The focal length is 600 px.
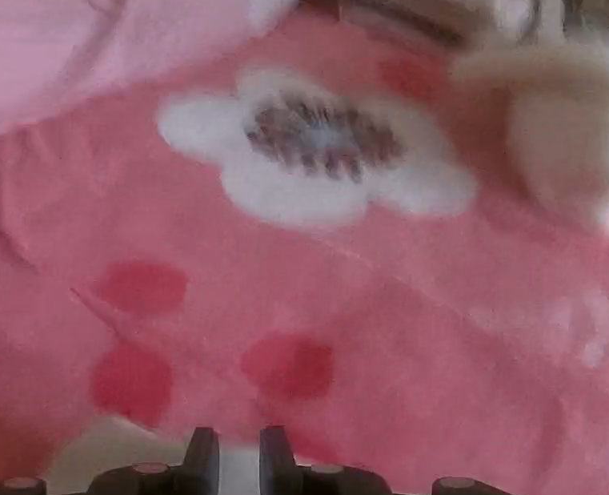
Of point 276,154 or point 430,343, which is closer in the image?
point 430,343

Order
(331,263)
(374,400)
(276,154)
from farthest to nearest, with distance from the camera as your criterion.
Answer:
(276,154) → (331,263) → (374,400)

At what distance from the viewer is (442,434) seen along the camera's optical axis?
0.863 ft

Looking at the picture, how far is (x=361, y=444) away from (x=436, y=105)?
0.399 m

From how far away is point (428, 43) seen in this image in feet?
2.272

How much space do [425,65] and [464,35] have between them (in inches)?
3.13

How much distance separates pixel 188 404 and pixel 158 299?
71mm

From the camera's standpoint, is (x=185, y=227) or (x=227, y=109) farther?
(x=227, y=109)

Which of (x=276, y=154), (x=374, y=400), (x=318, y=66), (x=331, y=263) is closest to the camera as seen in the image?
(x=374, y=400)

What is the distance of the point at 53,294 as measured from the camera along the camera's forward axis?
0.981ft

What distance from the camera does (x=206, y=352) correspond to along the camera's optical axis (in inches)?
11.27

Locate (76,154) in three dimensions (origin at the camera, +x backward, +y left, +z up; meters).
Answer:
(-0.402, 0.160, 0.069)

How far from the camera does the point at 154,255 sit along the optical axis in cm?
33.7

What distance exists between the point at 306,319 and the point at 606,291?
206 millimetres

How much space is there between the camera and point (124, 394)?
257mm

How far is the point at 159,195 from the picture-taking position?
383mm

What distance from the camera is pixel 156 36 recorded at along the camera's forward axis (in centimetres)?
51.4

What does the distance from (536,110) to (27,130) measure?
38.4 cm

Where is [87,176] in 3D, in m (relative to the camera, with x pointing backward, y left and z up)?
(-0.384, 0.144, 0.049)

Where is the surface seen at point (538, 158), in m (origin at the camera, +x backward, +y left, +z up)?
(-0.427, -0.176, 0.069)

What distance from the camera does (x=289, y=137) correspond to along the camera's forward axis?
471 mm

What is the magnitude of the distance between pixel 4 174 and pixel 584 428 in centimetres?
38.5

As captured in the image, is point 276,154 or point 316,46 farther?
point 316,46
